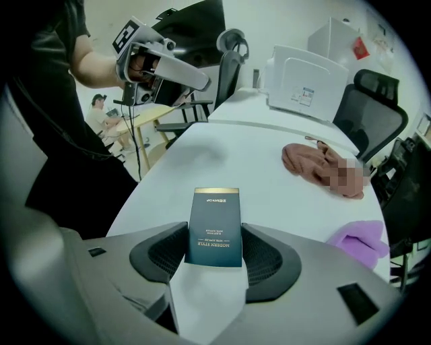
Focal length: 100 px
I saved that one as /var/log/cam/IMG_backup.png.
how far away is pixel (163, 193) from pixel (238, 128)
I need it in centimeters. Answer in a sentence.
The distance is about 29.7 cm.

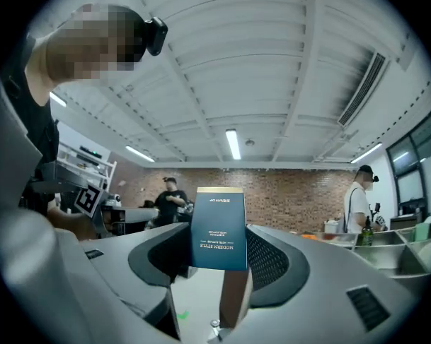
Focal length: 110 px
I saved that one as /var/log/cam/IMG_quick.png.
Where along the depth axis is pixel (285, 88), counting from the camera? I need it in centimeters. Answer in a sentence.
It's roughly 152.5 cm from the lens.

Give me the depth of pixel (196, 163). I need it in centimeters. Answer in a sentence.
Its depth is about 494.7 cm.

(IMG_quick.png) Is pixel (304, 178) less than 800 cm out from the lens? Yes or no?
Yes.

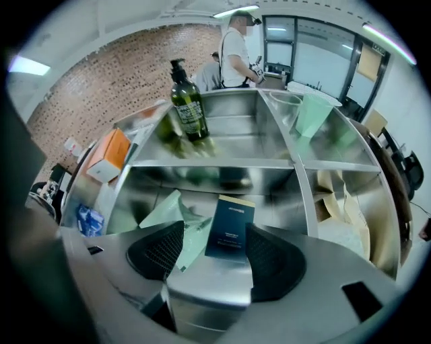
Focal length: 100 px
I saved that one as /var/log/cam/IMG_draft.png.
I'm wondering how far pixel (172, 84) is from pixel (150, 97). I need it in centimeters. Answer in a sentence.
My estimate is 93.6 cm.

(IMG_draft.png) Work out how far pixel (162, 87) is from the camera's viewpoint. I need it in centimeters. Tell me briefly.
Approximately 253.4 cm.

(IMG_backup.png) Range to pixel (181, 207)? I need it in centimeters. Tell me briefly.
Looks like 17.5 cm.

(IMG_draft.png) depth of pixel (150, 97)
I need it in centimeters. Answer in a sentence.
It's about 245.3 cm away.

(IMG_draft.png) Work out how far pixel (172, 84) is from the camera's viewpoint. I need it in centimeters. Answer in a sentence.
Its depth is about 268.0 cm.

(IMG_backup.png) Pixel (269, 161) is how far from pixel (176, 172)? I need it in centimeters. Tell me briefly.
Looks like 21.8 cm.

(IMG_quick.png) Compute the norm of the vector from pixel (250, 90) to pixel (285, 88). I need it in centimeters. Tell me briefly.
roughly 70.4 cm

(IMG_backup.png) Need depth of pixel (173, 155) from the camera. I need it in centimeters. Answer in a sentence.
It's roughly 27.1 cm from the lens.

